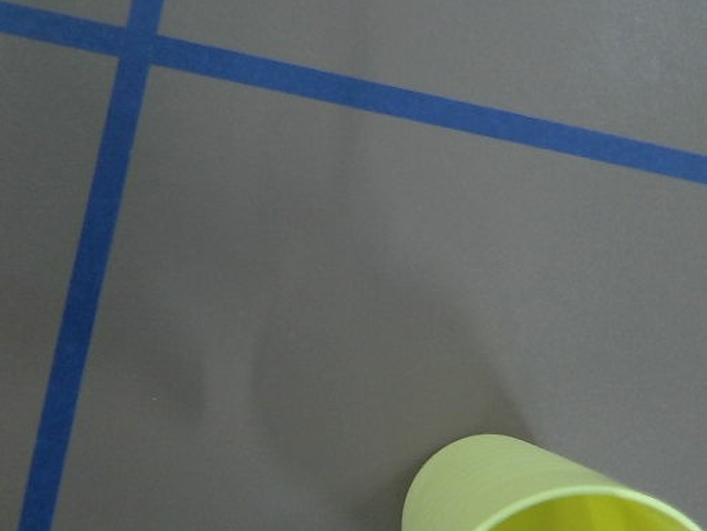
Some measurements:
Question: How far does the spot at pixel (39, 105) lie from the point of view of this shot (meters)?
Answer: 0.21m.

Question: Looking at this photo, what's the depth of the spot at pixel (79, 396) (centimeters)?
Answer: 21cm.

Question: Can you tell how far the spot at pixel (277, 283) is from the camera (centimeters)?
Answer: 21cm.

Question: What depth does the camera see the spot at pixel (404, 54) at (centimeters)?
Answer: 21cm.

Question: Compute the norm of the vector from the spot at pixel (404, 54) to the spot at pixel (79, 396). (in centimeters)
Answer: 15cm.

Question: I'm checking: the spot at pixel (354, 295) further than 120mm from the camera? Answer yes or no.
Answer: Yes.

